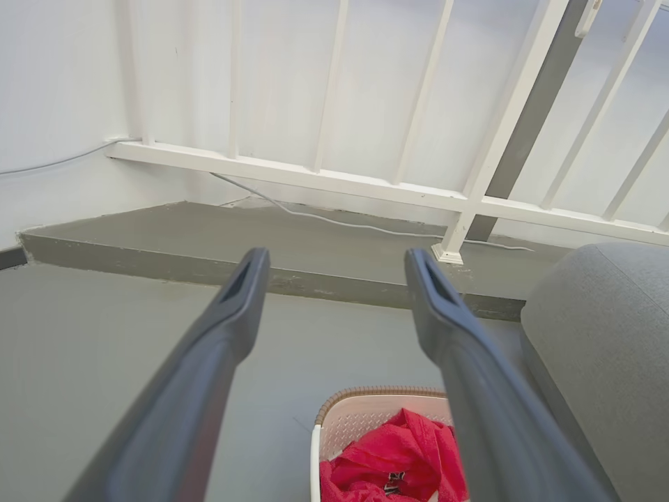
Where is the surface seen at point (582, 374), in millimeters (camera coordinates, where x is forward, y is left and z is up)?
(550, -398, -199)

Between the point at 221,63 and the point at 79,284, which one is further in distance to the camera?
the point at 221,63

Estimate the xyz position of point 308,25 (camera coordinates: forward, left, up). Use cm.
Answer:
(83.4, 6.6, 57.2)

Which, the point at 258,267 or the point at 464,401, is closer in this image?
the point at 464,401

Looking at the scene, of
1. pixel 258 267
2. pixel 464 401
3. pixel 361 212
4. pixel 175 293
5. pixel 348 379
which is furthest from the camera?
pixel 361 212

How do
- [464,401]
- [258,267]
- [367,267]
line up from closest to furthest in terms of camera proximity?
1. [464,401]
2. [258,267]
3. [367,267]

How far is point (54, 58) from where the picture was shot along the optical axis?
1.890 ft

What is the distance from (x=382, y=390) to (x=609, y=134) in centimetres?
102.0

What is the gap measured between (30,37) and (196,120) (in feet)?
1.173

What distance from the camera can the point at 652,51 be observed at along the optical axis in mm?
838

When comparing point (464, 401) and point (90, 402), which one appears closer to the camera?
point (464, 401)

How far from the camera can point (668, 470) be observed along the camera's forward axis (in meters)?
0.404

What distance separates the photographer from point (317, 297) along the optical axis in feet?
2.700

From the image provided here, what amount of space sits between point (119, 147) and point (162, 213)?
19.6 centimetres

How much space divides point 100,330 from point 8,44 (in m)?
0.529

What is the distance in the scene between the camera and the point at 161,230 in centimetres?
80.8

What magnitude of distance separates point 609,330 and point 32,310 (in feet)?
3.361

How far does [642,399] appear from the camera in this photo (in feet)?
1.485

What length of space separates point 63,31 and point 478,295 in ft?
3.337

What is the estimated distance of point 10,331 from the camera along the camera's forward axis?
23.50 inches

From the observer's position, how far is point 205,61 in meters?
0.781

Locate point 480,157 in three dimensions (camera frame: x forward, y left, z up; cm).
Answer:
(80.8, -34.7, 22.3)

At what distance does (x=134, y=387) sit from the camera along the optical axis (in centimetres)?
56.7
